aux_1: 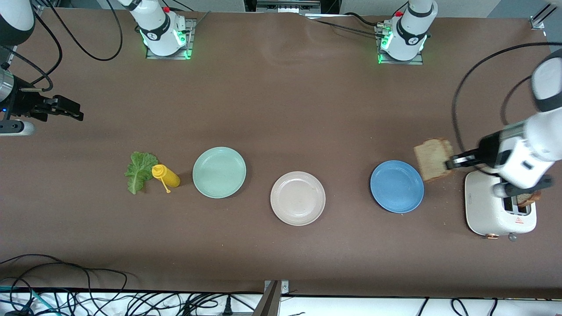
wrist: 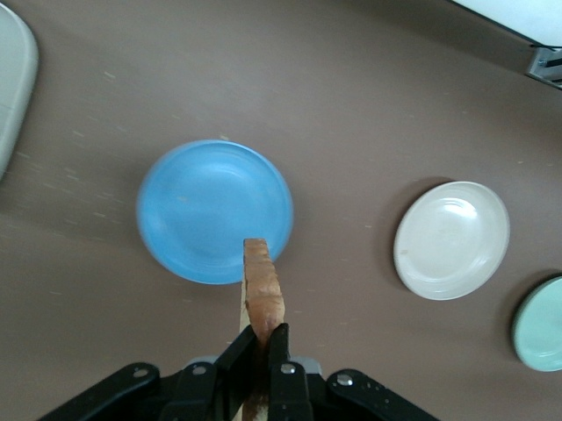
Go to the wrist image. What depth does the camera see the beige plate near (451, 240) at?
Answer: 55.3 centimeters
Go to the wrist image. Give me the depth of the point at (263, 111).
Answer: 45.9 centimeters
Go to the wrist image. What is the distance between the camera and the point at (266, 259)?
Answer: 20.3 centimeters
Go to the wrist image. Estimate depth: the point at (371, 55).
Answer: 46.7 centimeters
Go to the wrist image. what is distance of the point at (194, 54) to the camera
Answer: 42.6 centimeters
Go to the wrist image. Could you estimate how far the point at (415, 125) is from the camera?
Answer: 50.4 centimeters
